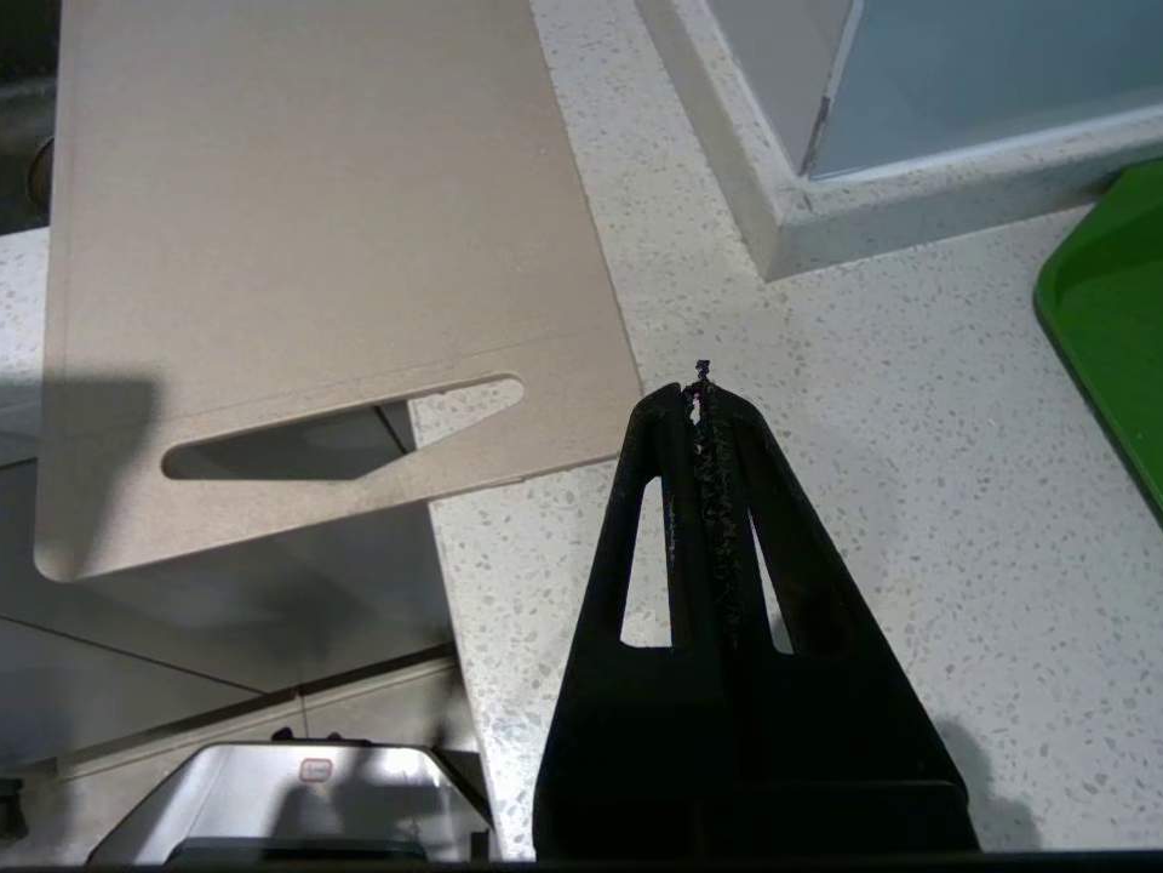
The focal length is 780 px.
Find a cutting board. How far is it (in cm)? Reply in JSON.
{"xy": [326, 218], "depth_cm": 34.0}
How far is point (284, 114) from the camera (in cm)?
35.4
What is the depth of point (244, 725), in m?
1.056
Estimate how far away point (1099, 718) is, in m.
0.273
